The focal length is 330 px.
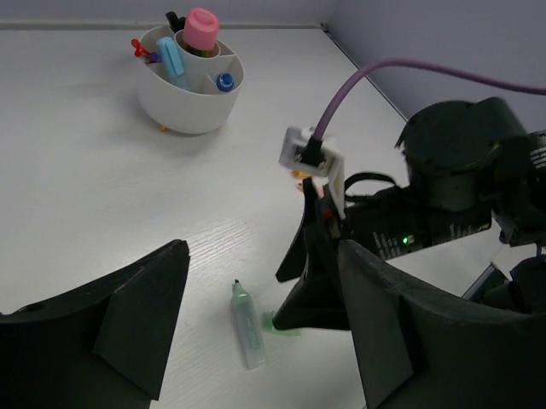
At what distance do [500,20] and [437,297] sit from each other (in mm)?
805

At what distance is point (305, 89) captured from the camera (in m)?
0.704

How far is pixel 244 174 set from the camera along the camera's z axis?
51.1 centimetres

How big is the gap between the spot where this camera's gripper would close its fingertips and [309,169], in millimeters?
126

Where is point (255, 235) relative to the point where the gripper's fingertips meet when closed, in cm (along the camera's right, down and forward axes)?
(-2.2, 2.0, 30.9)

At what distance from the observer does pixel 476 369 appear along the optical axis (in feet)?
0.170

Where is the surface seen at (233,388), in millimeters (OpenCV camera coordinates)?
(-44, 188, 346)

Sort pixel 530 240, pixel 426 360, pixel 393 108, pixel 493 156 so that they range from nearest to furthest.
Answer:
pixel 426 360 → pixel 493 156 → pixel 530 240 → pixel 393 108

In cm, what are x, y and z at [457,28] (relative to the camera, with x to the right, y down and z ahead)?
(39.2, -39.0, 71.0)

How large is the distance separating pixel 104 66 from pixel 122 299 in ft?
1.807

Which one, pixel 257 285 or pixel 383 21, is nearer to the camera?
pixel 257 285

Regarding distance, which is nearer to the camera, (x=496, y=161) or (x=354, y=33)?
(x=496, y=161)

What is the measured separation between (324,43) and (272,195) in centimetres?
54.2

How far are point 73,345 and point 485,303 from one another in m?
0.611

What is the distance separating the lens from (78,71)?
495 mm

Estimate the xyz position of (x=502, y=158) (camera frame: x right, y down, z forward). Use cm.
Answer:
(14.4, -3.2, 21.0)

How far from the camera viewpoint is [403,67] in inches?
32.32

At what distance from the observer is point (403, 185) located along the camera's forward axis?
653 mm

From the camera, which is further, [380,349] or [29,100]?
[29,100]

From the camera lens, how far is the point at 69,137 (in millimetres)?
429

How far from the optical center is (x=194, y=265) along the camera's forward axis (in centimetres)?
40.2

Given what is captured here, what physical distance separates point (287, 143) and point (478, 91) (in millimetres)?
658

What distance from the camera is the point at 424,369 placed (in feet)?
0.209

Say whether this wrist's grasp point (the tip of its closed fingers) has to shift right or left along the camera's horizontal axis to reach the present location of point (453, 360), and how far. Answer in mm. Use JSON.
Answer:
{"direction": "right", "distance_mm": 36}

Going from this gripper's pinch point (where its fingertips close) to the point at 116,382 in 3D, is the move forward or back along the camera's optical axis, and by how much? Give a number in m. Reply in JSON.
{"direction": "back", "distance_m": 0.065}

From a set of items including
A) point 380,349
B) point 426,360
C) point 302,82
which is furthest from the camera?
point 302,82

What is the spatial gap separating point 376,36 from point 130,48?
1.994 ft
